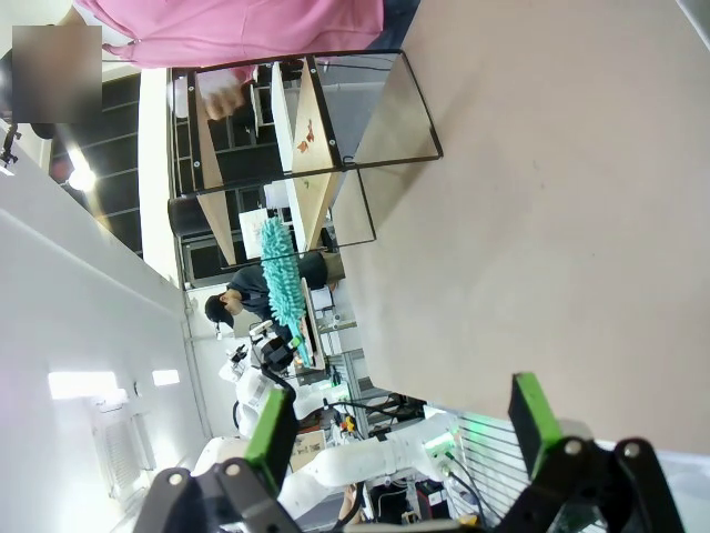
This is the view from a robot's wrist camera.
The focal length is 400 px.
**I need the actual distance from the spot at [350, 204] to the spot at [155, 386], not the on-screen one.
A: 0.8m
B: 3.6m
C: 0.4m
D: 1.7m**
B

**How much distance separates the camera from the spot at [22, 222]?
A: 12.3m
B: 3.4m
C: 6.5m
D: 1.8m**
D

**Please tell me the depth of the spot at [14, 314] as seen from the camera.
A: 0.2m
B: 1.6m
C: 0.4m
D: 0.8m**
B

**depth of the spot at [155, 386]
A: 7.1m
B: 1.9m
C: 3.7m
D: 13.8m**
C

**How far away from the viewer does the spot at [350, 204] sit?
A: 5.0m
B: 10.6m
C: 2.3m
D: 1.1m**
D

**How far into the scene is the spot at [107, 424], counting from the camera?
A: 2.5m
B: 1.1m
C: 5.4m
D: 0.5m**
A

